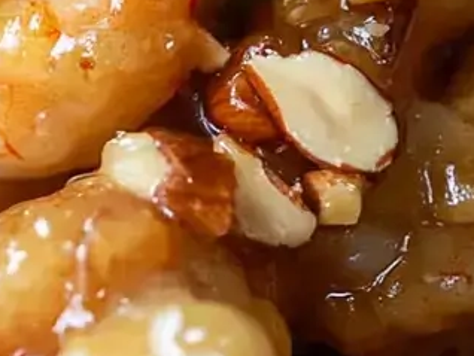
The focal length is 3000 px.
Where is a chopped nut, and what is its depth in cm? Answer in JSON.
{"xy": [327, 109], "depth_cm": 26.5}
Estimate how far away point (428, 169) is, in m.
0.270
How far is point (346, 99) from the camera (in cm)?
26.5
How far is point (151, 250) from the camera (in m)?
0.253
